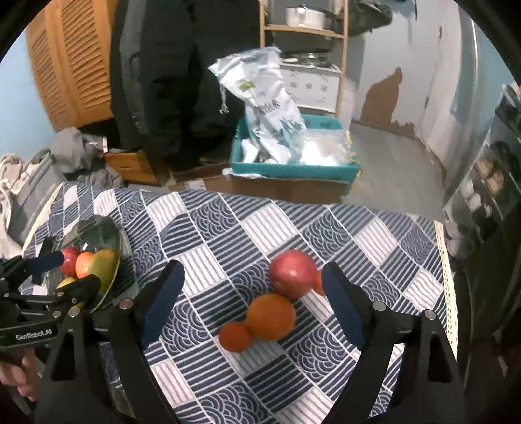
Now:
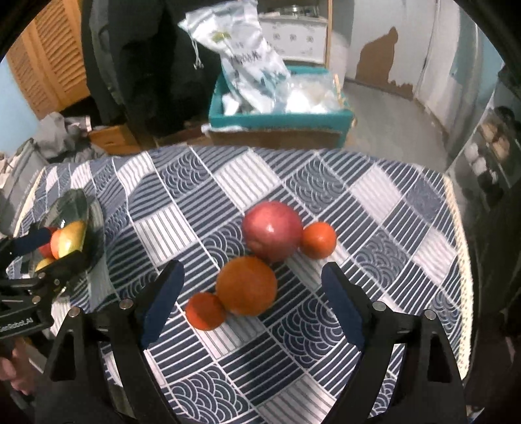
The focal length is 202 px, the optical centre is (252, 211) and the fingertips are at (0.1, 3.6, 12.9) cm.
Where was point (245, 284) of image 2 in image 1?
[271, 315]
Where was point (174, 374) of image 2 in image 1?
[203, 389]
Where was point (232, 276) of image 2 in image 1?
[261, 309]
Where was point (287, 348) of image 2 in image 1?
[300, 367]
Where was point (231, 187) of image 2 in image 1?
[256, 234]
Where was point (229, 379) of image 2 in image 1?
[252, 392]
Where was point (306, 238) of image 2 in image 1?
[318, 279]
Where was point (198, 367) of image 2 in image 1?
[225, 383]
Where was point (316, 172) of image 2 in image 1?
[328, 224]
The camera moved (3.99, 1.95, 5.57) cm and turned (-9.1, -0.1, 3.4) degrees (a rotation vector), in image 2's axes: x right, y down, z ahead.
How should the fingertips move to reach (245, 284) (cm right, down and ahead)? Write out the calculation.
Match in image 1: (271, 315)
Lens distortion: too large to triangulate
Depth ≈ 19.2 cm
Right of the camera ≈ -0.6 cm
Down from the camera ≈ 7.3 cm
Offset = (right, down, depth) - fingertips = (-0.6, 7.3, 19.2) - (0.1, 3.6, 12.9) = (-0.7, 3.7, 6.3) cm
If I closed now, would that point be between the fingertips? no
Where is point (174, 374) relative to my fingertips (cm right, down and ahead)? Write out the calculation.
Match in image 1: (203, 389)
Lens distortion: too large to triangulate
Depth ≈ 16.9 cm
Right of the camera ≈ -9.3 cm
Down from the camera ≈ 19.7 cm
Offset = (right, down, depth) - fingertips = (-9.3, 19.7, 16.9) - (0.1, 3.6, 12.9) = (-9.4, 16.1, 4.0) cm
If I closed now, would that point be between the fingertips? no
